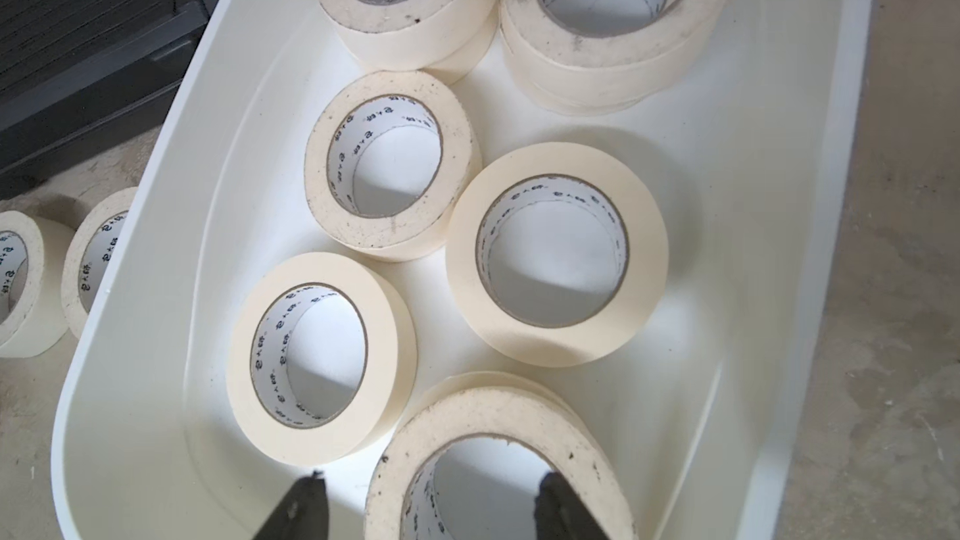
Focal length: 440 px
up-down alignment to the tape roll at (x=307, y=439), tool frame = down 117 mm
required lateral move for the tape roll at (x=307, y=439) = left
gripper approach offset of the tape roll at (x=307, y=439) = 119 mm
